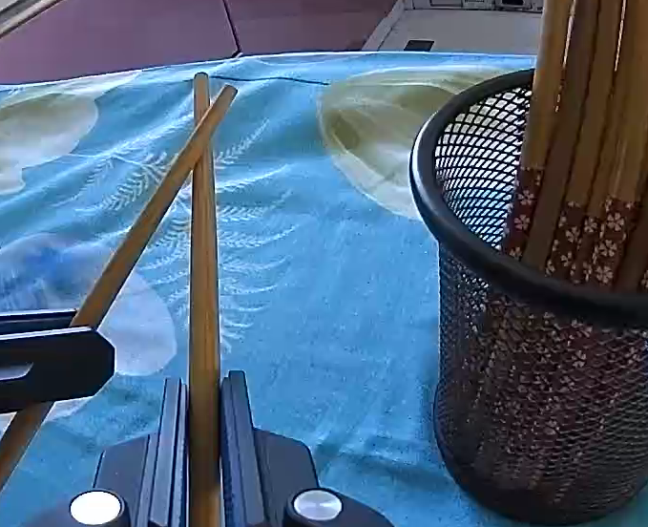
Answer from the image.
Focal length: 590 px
From where the picture was taken, pixel <284, 208> is about 11.0 in away.
From where the picture was taken, pixel <329, 258> is about 9.9 in away.
Of pixel <256, 325> and pixel <425, 178>, the one nearer the lens is pixel <425, 178>.
Of pixel <365, 55> and pixel <51, 89>, the one in front from the camera's view is pixel <365, 55>.
Between pixel <284, 208> and pixel <323, 380>, the distance is 4.0 in.
The camera sees pixel <323, 380> at a depth of 8.1 in.
Between pixel <365, 55> and pixel <425, 178>, the distance is 10.1 in.
